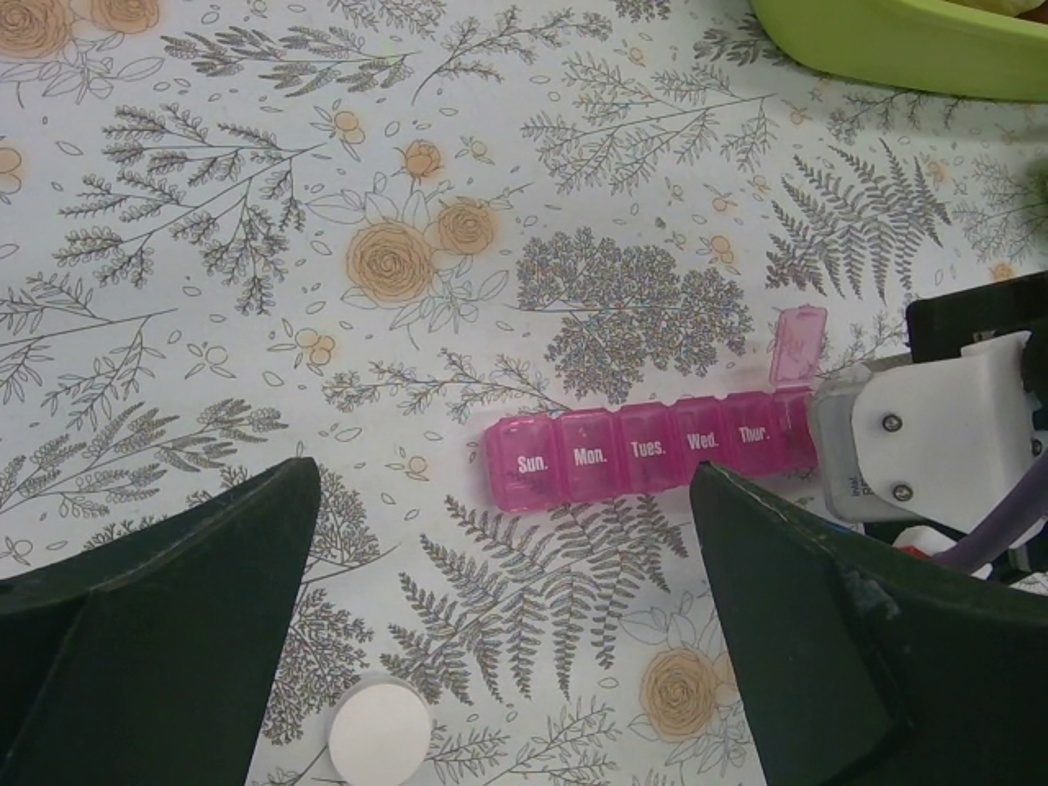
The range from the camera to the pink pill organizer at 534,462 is 26.9cm.
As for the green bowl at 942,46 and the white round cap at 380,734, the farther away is the green bowl.
